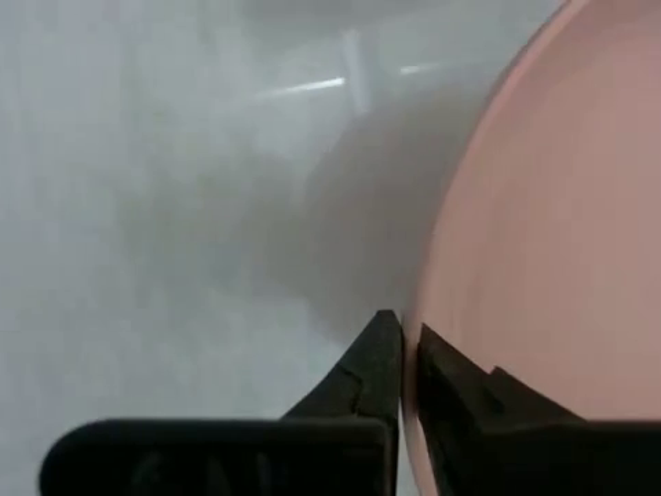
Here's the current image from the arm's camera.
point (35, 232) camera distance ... 0.17 meters
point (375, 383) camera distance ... 0.07 meters
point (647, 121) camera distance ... 0.11 meters
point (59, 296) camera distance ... 0.17 meters
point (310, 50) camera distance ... 0.17 meters
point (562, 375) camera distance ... 0.12 meters
